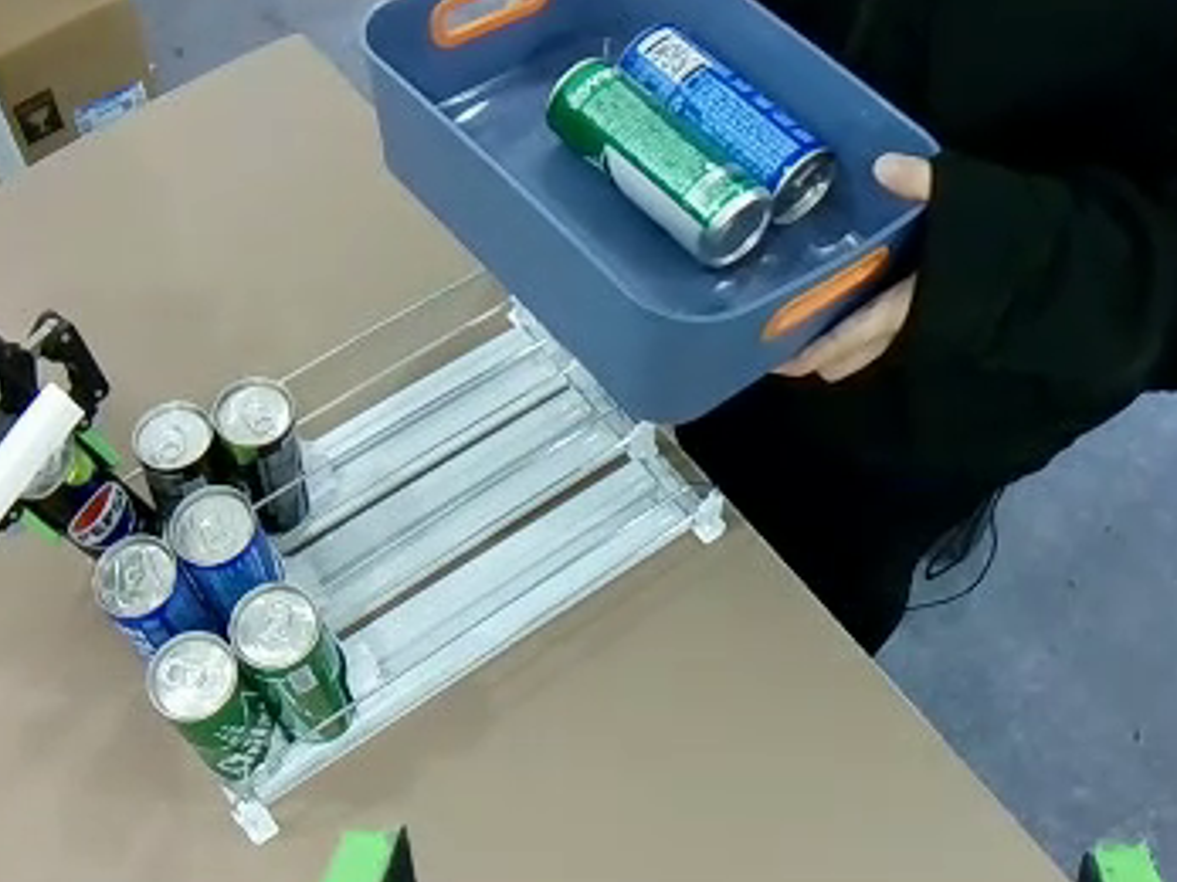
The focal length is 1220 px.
(1) Looking at the picture, what's the actual width of the green can located at (x=714, y=212)? Measure in metres. Answer in a sentence.
Solution: My estimate is 0.048 m.
(2) how far between the green can located at (x=714, y=212) and the blue can located at (x=683, y=76)
Measure in metres. Answer in a sentence.
Solution: The distance is about 0.095 m.
